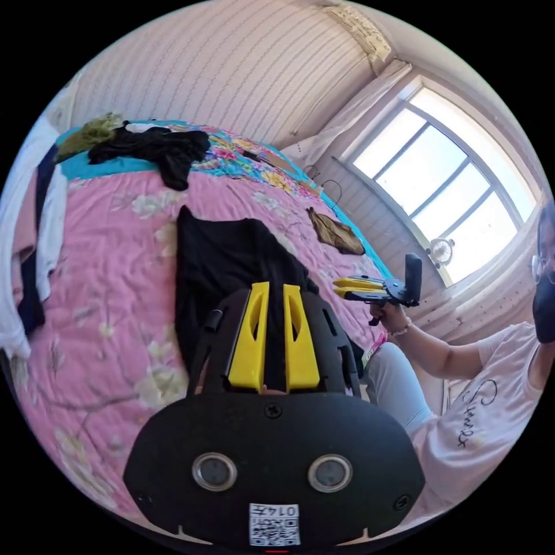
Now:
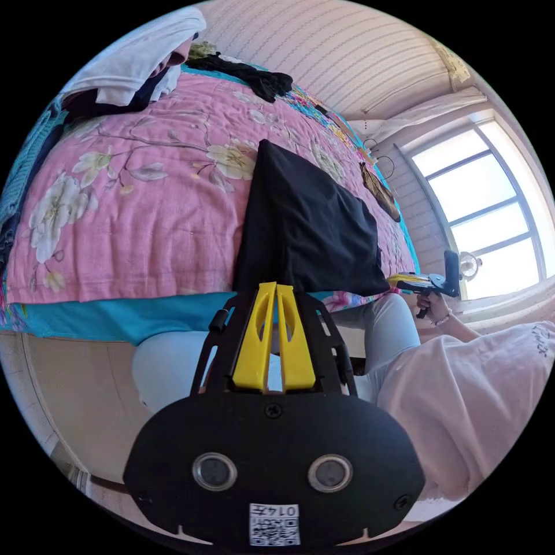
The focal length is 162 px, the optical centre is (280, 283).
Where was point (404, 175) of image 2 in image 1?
[350, 187]
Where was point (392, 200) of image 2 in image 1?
[351, 233]
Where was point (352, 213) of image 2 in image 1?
hidden
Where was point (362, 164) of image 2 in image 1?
[310, 210]
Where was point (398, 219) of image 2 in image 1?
[363, 250]
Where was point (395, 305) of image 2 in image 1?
[386, 362]
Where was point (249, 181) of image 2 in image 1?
hidden
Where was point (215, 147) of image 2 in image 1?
[140, 378]
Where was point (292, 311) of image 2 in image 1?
moved
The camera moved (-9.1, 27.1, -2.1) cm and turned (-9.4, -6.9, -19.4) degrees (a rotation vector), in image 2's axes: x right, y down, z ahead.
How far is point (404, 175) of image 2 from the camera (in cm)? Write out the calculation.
Same point in image 1: (350, 187)
Lens distortion: too large to triangulate
Depth by eye: about 134.2 cm
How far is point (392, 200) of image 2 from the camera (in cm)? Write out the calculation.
Same point in image 1: (351, 233)
Lens distortion: too large to triangulate
Depth by eye: about 80.6 cm
